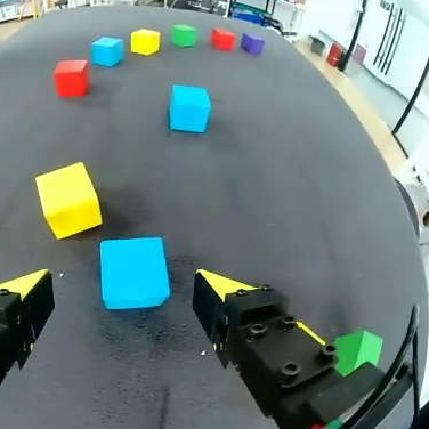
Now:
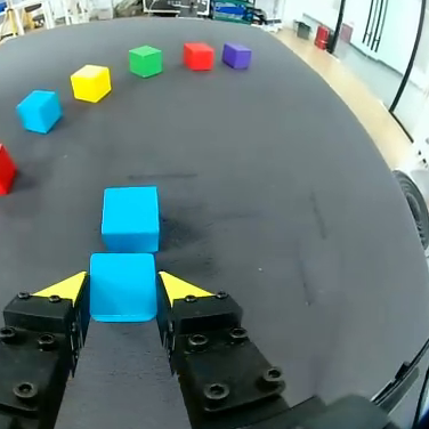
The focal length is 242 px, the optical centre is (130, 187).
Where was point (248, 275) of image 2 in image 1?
[262, 156]
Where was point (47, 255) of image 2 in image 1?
[120, 128]
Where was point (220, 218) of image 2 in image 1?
[240, 124]
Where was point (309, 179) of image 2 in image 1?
[302, 121]
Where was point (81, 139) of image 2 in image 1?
[139, 73]
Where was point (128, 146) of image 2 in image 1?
[174, 80]
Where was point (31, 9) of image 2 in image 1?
out of view
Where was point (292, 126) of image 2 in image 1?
[290, 91]
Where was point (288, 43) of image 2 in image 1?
[301, 51]
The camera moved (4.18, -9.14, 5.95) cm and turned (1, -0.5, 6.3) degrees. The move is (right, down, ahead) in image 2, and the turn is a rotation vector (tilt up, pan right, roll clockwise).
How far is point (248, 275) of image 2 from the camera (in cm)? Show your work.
Same point in image 1: (262, 156)
Lens distortion: too large to triangulate
Depth by eye ≈ 13.0 cm
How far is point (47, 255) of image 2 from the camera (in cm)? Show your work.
Same point in image 1: (120, 128)
Lens distortion: too large to triangulate
Depth by eye ≈ 14.7 cm
